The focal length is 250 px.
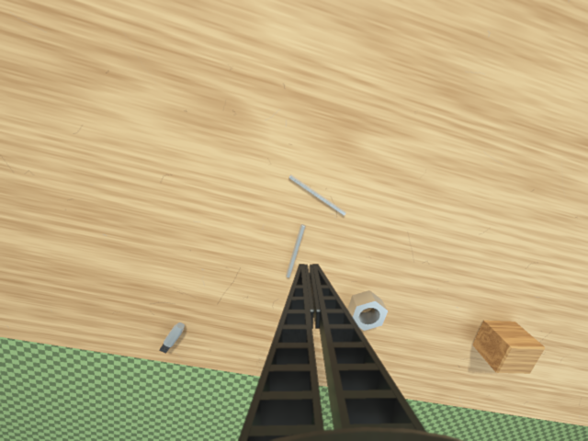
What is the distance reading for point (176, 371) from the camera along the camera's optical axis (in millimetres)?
1144

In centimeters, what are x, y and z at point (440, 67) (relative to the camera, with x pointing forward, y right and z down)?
(18.1, 10.7, -11.2)

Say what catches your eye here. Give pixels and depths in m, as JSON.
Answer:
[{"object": "cube", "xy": [507, 346], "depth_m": 0.239}, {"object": "plug", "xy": [172, 337], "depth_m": 0.252}, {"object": "nut", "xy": [370, 315], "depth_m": 0.254}]

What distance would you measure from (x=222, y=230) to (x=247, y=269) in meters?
0.046

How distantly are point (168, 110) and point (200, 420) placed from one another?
1607mm

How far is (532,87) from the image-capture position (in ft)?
0.615

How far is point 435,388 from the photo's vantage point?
0.308 meters

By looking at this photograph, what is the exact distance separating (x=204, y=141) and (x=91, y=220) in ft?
0.407

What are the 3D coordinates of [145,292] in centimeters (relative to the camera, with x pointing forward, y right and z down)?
(24.4, -14.7, 7.1)

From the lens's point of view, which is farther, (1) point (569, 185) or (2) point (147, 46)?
(1) point (569, 185)

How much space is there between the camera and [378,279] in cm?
24.7

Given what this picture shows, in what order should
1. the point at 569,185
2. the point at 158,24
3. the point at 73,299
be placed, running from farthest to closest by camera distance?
the point at 73,299, the point at 569,185, the point at 158,24

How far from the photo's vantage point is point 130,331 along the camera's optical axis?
261mm

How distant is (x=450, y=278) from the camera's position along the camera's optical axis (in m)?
0.249

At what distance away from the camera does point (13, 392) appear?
3.814ft

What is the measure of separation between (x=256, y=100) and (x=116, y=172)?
128 mm

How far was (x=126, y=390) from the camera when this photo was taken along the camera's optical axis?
3.873 feet

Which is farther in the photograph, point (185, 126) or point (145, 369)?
point (145, 369)
